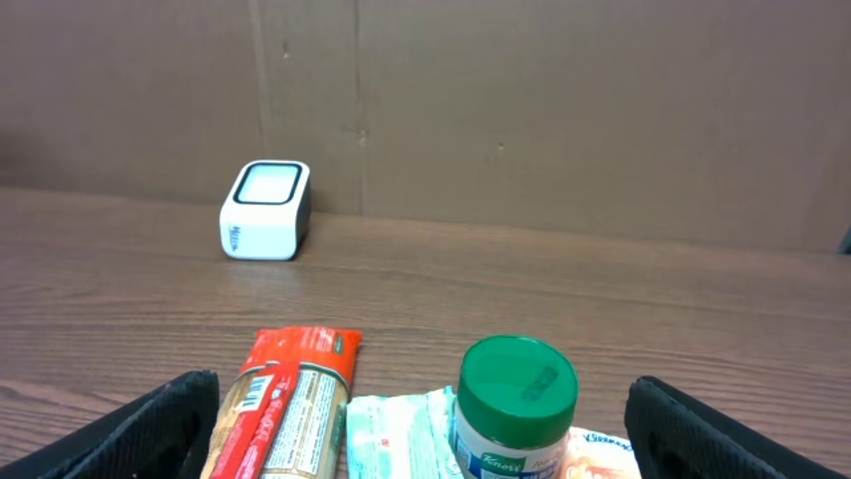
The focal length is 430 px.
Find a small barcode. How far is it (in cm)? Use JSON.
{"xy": [261, 381], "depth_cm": 28.8}
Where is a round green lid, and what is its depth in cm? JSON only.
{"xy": [519, 385], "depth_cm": 23.2}
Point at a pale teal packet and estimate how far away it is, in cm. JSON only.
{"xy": [396, 426], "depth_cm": 27.7}
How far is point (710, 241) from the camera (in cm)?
58.5
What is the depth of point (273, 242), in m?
0.505
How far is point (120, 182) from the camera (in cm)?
69.9
